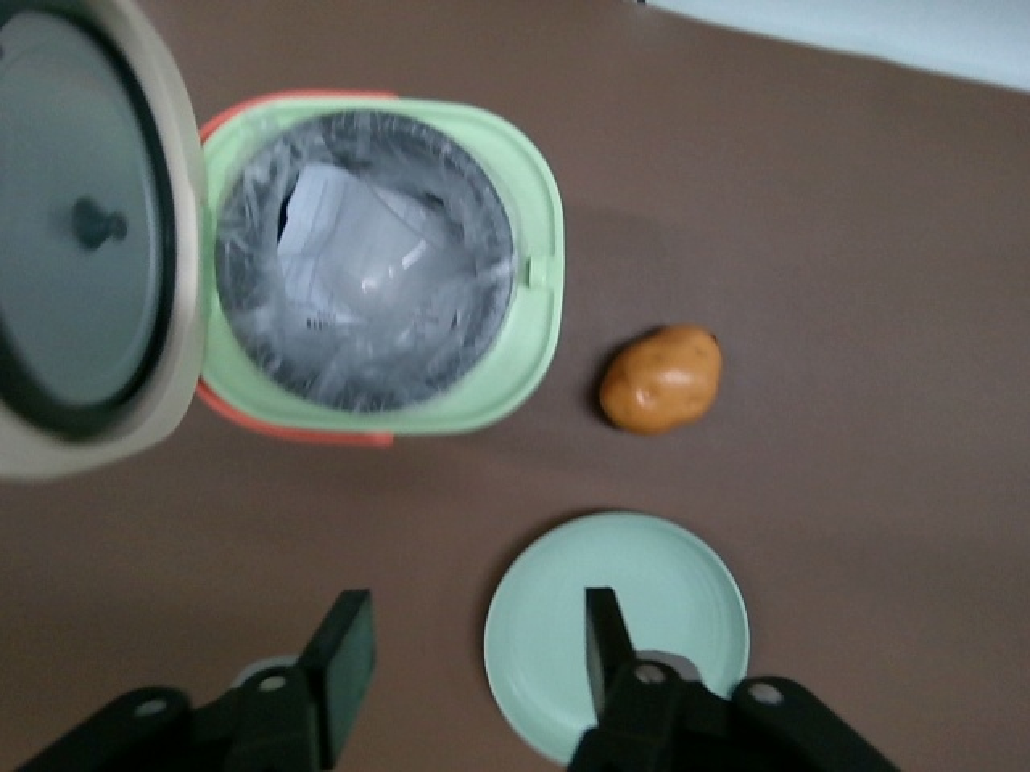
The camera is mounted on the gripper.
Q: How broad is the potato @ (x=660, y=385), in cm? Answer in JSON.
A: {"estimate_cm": 9.0}
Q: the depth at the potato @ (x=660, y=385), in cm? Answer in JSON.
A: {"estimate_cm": 42.2}
